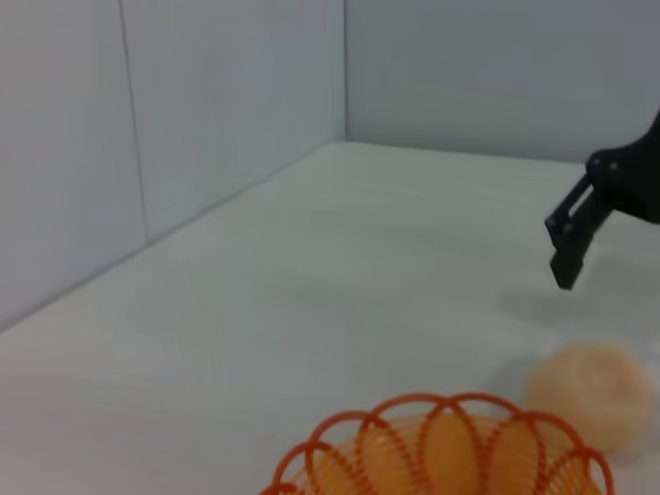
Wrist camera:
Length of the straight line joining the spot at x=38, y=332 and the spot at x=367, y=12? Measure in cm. About 53.2 cm.
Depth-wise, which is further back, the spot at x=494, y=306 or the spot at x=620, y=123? The spot at x=620, y=123.
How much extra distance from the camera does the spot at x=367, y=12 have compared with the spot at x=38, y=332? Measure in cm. About 37.2 cm.
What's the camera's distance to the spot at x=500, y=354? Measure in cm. About 53.8 cm.
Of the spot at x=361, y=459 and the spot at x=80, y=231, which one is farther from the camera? The spot at x=80, y=231.
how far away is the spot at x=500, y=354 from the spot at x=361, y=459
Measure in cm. About 17.2 cm.
